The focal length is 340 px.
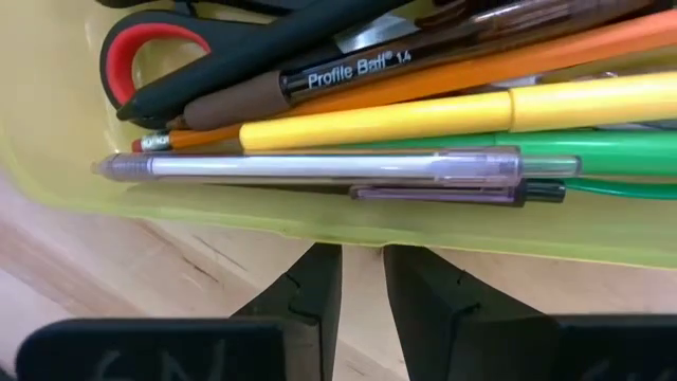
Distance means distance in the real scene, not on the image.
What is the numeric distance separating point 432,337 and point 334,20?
0.241 ft

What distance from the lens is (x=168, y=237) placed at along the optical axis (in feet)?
0.481

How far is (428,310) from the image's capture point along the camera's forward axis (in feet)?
0.227

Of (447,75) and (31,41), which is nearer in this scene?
(447,75)

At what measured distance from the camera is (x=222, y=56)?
0.091 metres

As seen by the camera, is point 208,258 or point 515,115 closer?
point 515,115

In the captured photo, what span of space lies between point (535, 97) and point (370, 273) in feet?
0.252

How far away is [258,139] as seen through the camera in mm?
90

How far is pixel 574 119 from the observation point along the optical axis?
72 mm

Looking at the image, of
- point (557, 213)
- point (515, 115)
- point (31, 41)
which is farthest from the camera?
point (31, 41)

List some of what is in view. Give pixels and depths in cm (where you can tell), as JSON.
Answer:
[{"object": "yellow marker", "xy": [423, 111], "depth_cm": 8.0}, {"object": "outer wall", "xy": [317, 222]}, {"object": "clear pen", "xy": [317, 166]}, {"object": "green pen", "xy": [592, 148], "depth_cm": 7.4}]

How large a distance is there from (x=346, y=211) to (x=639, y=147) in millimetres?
73

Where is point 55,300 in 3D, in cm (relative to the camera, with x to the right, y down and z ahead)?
(-14.7, 5.7, 17.8)

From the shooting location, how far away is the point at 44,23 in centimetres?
13.3

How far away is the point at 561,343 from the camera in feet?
0.118

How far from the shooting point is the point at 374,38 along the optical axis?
0.276ft

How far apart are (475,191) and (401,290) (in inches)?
1.20

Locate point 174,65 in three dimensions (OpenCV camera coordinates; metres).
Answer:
(-0.057, -0.044, 0.119)
